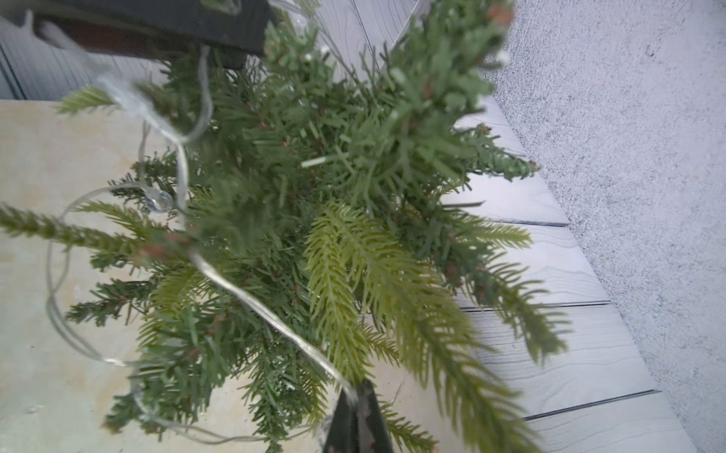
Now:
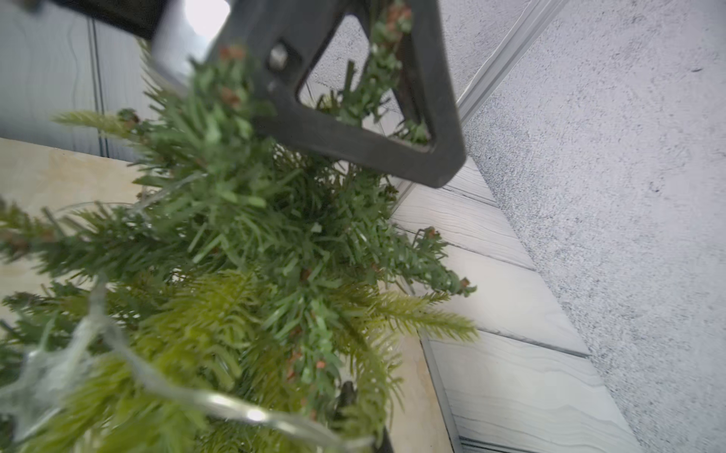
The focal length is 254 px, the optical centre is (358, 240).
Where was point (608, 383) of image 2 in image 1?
[581, 243]
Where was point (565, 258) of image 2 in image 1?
[555, 139]
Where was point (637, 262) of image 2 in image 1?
[621, 134]
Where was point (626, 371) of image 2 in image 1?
[598, 230]
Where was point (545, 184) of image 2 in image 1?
[540, 62]
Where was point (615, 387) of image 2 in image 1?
[587, 245]
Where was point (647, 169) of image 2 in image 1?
[647, 30]
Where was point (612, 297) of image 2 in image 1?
[594, 170]
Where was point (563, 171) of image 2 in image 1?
[560, 44]
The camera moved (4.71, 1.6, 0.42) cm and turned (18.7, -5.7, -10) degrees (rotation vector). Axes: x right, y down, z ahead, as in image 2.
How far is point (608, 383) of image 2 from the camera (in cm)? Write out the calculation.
In image 1: (581, 243)
Lens distortion: small, but non-square pixels can throw off triangulation
Estimated depth ≈ 32.1 cm
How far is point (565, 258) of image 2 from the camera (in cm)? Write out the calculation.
In image 1: (555, 139)
Lens distortion: small
Without the rotation = (555, 139) rotated by (-18.7, 5.7, 10) degrees = (595, 260)
Parallax in x = 595 - 565 = 30 px
Pixels from centre = 595 - 358 = 237 px
Depth = (focal length · move right - pixels from centre · move ahead) / parallax = (254 · 4.71 - 237 · 0.42) / 30 = (1196.34 - 99.54) / 30 = 1096.8 / 30 = 36.6 cm
